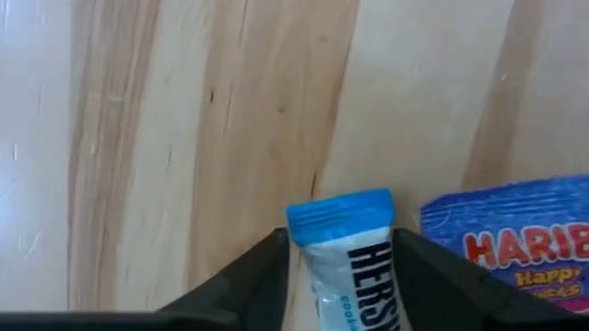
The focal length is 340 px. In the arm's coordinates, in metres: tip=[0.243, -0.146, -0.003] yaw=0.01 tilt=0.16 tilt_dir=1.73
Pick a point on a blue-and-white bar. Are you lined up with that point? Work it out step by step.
Blue-and-white bar: at (346, 265)
Spot straight below the gripper: (343, 242)
Error right in the image ~ 0.001 m
Error up in the image ~ -0.002 m
Image right, in the arm's axes = (cos(yaw), sin(yaw)) = (cos(0.01), sin(0.01)) = (1.000, 0.010)
Image up, in the arm's axes = (-sin(yaw), cos(yaw)) = (-0.010, 1.000)
Move = error right * image right + error up * image up = 0.001 * (1.000, 0.010) + (-0.002) * (-0.010, 1.000) = (0.001, -0.002) m
Goal = tip + move = (0.243, -0.146) + (0.001, -0.002) = (0.244, -0.148) m
Distance to move = sqrt(0.001**2 + (-0.002)**2) = 0.002 m
Lined up (within 0.02 m)? 0.002 < 0.02, so yes
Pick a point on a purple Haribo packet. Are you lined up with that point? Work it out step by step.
Purple Haribo packet: at (538, 243)
Spot straight below the gripper: (343, 242)
Error right in the image ~ 0.062 m
Error up in the image ~ 0.001 m
Image right, in the arm's axes = (cos(yaw), sin(yaw)) = (cos(0.01), sin(0.01)) = (1.000, 0.010)
Image up, in the arm's axes = (-sin(yaw), cos(yaw)) = (-0.010, 1.000)
Move = error right * image right + error up * image up = 0.062 * (1.000, 0.010) + 0.001 * (-0.010, 1.000) = (0.062, 0.002) m
Goal = tip + move = (0.243, -0.146) + (0.062, 0.002) = (0.305, -0.144) m
Distance to move = sqrt(0.062**2 + 0.002**2) = 0.062 m
Lined up (within 0.02 m)? 0.062 >= 0.02, so no
